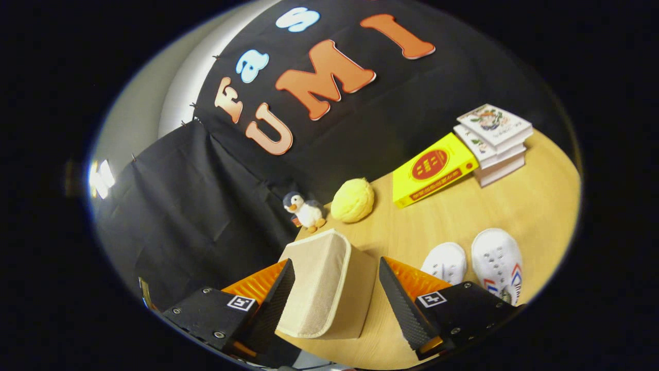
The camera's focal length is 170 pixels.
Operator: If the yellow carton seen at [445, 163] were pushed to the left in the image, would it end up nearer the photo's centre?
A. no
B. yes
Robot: B.
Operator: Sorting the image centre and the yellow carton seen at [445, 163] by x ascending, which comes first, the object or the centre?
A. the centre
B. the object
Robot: A.
